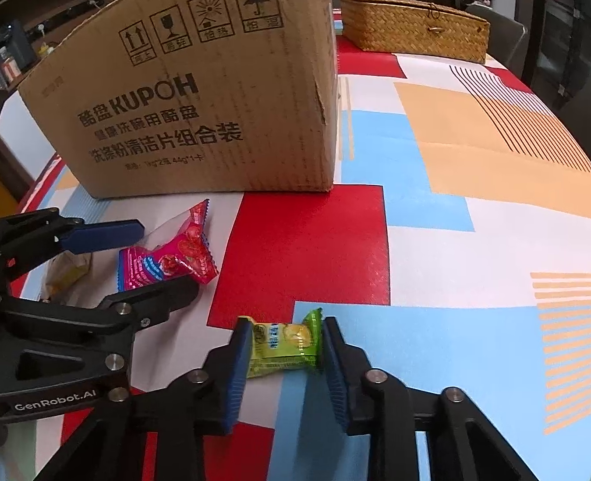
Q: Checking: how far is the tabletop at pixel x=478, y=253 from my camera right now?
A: The depth is 13.7cm.
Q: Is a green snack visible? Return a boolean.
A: true
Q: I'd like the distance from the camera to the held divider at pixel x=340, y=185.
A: The camera can't see the held divider from here.
